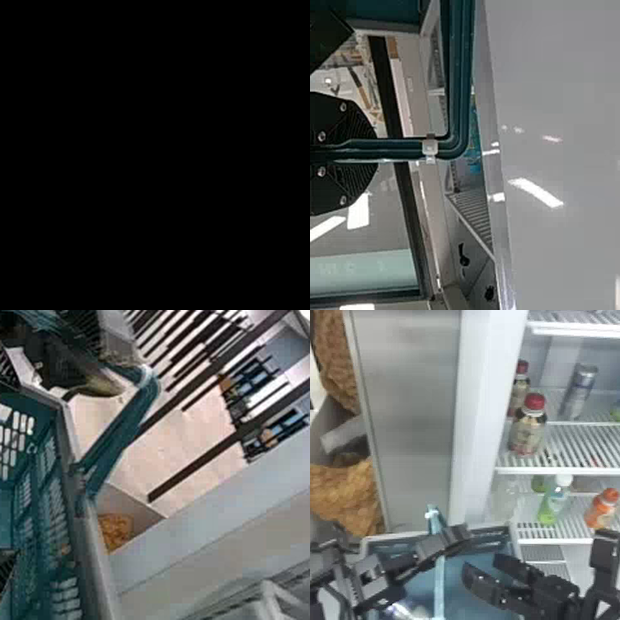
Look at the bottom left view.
Q1. Tell me how far into the scene pixel (304, 601) sits, measured from the camera.
[A] 16.7 inches
[B] 8.1 inches
[C] 11.6 inches
A1. C

Q2. Tell me how far into the scene pixel (261, 485) sits, measured from the camera.
[A] 5.5 inches
[B] 2.3 inches
[C] 8.5 inches
[D] 3.6 inches
A2. C

Q3. Tell me how far into the scene the basket at (100, 567) sits, measured from the camera.
[A] 14.1 inches
[B] 3.9 inches
[C] 9.2 inches
[D] 5.9 inches
A3. C

Q4. Tell me how far into the scene pixel (222, 560) sits, measured from the camera.
[A] 9.1 inches
[B] 4.2 inches
[C] 6.2 inches
A4. A

Q5. Tell me how far into the scene pixel (259, 518) sits, measured from the camera.
[A] 4.6 inches
[B] 8.2 inches
A5. B

Q6. Tell me how far into the scene pixel (131, 515) sits, measured from the camera.
[A] 50.0 inches
[B] 32.2 inches
A6. A

